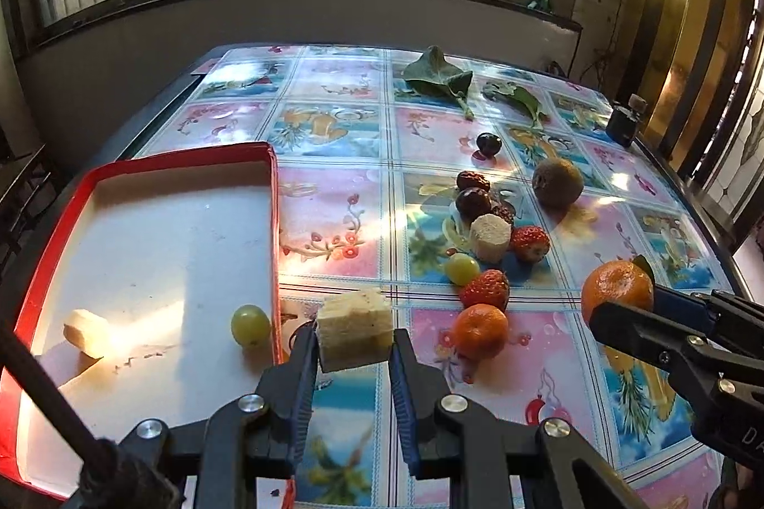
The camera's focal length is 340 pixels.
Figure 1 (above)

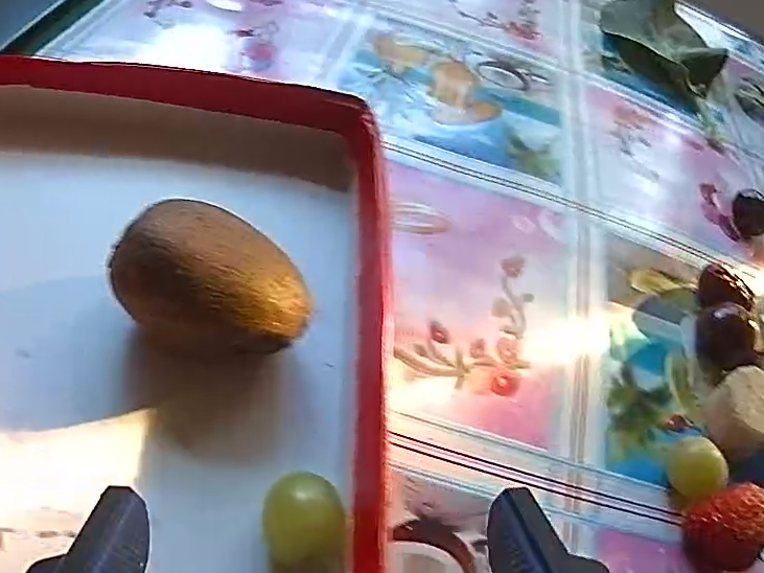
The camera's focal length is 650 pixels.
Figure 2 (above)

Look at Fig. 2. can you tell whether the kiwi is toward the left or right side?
left
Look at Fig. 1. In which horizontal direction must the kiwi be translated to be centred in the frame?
left
